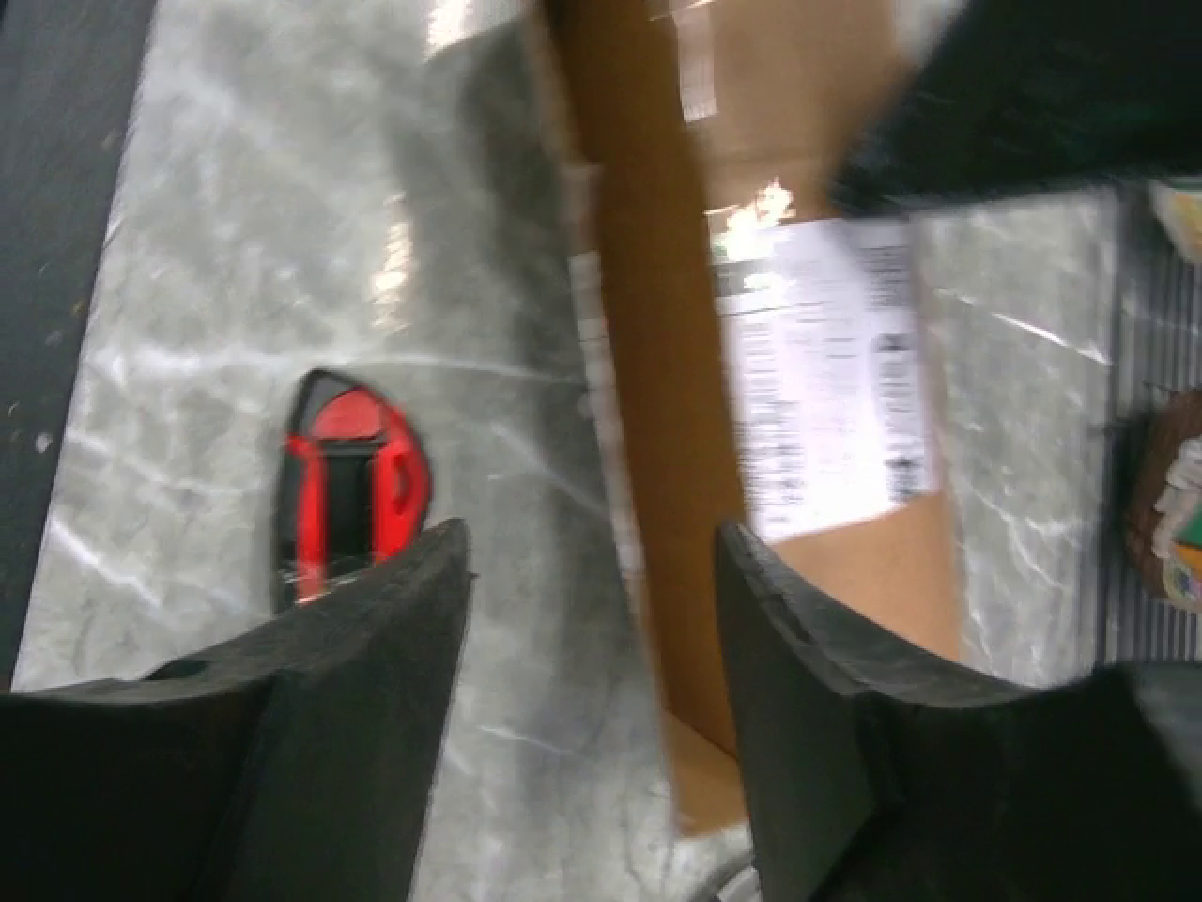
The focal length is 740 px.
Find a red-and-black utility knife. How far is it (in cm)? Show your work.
Position in the image: (357, 483)
Opposite edges: (278, 489), (431, 489)
Apparent size = 431 - 278 = 153 px
Actual size ~ 3.8 cm
Distance = focal length * actual size / apparent size = 740 * 3.8 / 153 = 18.4 cm
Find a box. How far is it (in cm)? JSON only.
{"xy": [778, 79], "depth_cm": 17.0}
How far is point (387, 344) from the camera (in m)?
0.206
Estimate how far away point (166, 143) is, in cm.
17.7
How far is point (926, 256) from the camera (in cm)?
31.2
